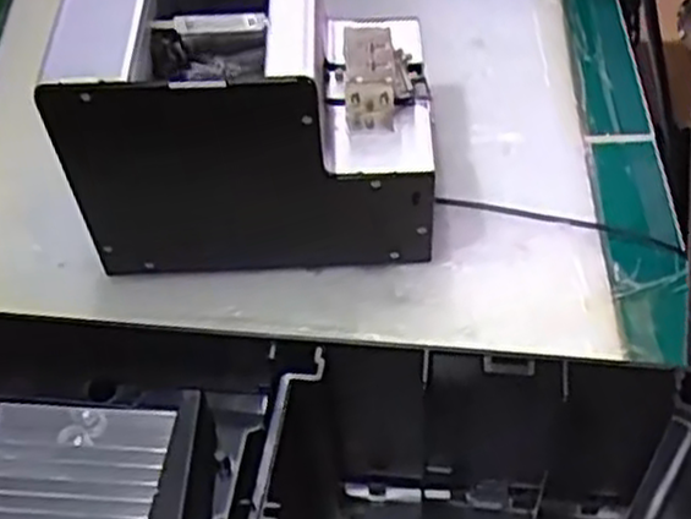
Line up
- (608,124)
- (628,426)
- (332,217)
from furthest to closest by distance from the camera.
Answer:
1. (608,124)
2. (332,217)
3. (628,426)

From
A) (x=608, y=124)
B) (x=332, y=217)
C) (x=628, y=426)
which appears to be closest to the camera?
(x=628, y=426)

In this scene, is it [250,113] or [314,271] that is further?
[314,271]

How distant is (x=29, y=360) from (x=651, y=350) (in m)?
0.306

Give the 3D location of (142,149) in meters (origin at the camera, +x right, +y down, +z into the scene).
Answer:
(-0.097, -0.053, 0.440)

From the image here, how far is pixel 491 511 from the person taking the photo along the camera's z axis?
0.413 meters

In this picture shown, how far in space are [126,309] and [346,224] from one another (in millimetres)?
131

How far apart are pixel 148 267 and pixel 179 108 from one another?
0.400 feet

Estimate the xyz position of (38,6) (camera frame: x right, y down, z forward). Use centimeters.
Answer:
(-21.3, -17.6, 63.8)

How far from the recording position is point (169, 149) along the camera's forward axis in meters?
0.441

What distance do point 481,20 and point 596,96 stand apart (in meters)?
0.097

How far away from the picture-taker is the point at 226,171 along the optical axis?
455mm

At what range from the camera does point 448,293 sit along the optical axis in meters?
0.493

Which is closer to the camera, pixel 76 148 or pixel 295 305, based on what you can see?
pixel 76 148

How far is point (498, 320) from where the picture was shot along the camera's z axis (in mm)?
483

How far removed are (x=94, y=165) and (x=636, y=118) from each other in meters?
0.337

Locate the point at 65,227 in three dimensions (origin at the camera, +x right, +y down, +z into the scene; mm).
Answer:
(-161, -19, 535)

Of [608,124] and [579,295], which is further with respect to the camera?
[608,124]

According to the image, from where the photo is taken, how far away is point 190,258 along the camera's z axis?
506mm

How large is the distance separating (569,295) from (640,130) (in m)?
0.148

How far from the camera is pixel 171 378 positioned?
36.4 cm

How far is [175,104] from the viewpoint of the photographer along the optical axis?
41.2cm

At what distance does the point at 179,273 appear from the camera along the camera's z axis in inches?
20.10
